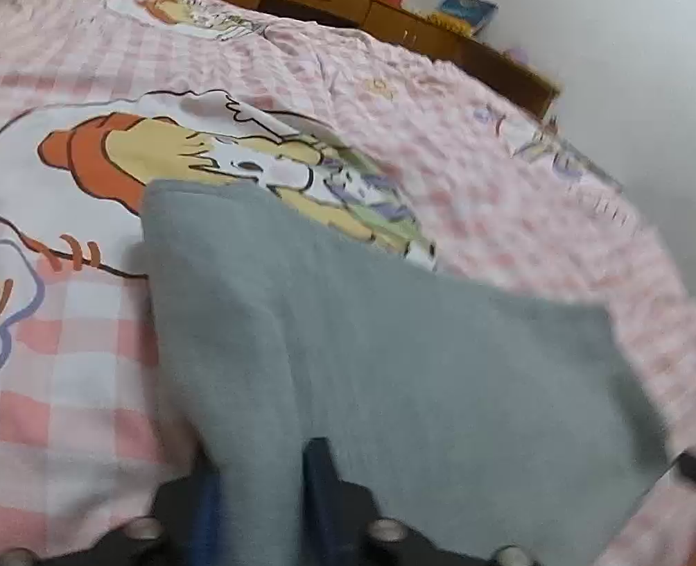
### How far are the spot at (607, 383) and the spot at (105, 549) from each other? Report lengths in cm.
29.1

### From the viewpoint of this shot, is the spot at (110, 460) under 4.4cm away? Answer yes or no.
No.

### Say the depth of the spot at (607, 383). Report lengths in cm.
24.4

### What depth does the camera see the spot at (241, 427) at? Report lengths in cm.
10.0

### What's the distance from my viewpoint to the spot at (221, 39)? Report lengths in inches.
21.8

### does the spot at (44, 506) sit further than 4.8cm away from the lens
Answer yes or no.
Yes.

